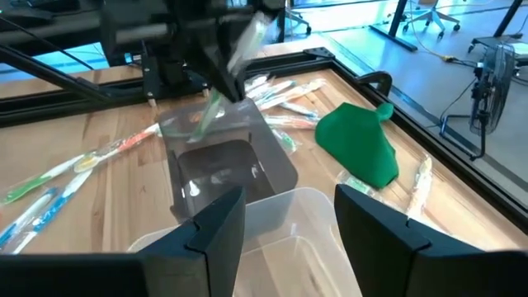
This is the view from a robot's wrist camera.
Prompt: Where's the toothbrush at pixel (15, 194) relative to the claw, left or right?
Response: Left

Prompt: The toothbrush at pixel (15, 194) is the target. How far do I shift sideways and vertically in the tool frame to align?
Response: 35.2 centimetres to the left and 12.6 centimetres down

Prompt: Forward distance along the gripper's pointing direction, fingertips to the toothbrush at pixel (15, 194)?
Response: 21.4 centimetres

